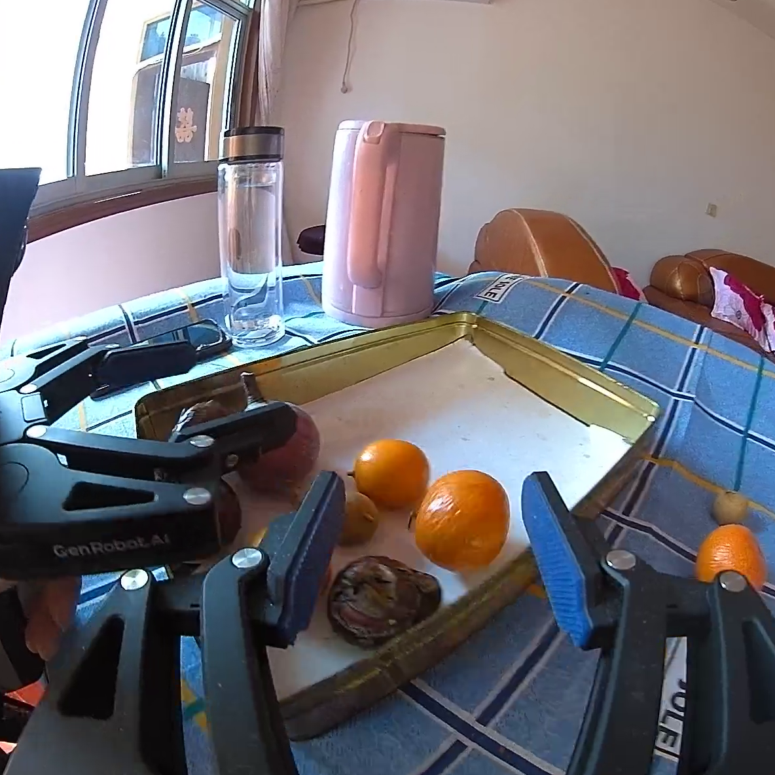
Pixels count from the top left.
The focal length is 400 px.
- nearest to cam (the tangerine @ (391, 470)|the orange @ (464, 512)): the orange
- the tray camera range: 12 inches
